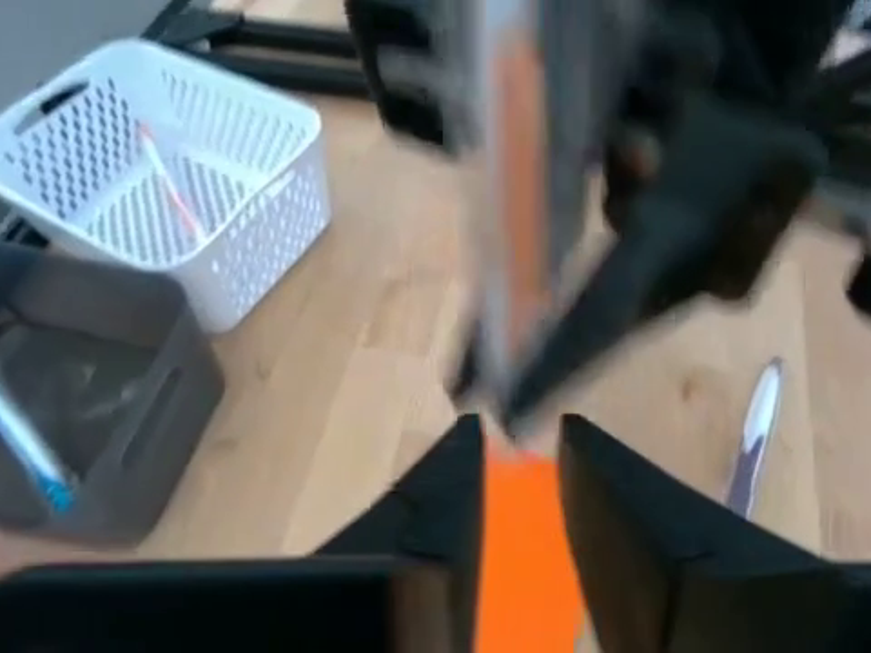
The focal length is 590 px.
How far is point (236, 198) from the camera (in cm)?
44.8
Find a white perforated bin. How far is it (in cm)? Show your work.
Position in the image: (60, 160)
Edge pixels: (34, 92), (308, 246)
Apparent size = sqrt((308 - 34)^2 + (246 - 92)^2) = 314 px
Physical size: about 20.5 cm
Depth = focal length * physical size / apparent size = 590 * 20.5 / 314 = 38.5 cm
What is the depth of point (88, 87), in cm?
41.0
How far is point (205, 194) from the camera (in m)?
0.45
